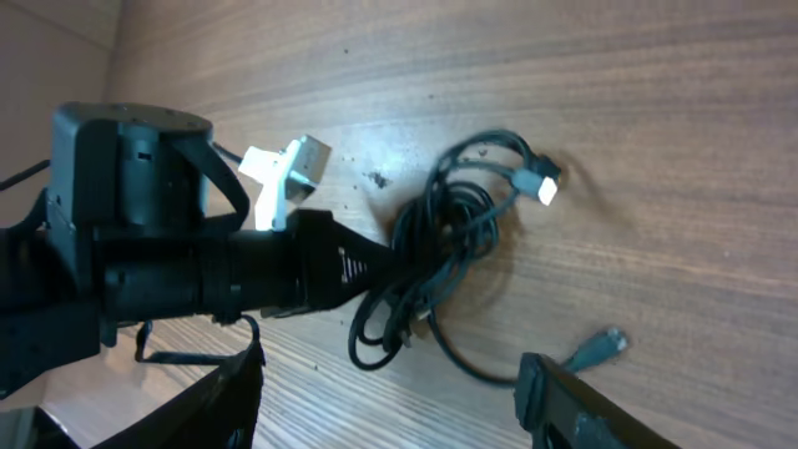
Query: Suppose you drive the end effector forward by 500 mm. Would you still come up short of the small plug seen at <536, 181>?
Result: no
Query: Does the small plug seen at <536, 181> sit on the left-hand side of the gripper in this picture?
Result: no
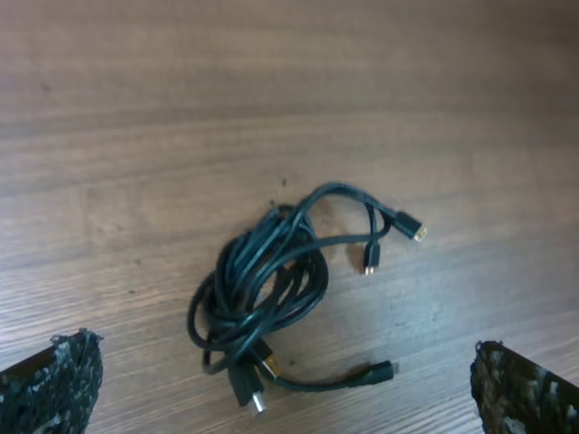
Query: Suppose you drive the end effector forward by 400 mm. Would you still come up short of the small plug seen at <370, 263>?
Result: no
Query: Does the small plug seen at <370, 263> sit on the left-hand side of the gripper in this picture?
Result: no
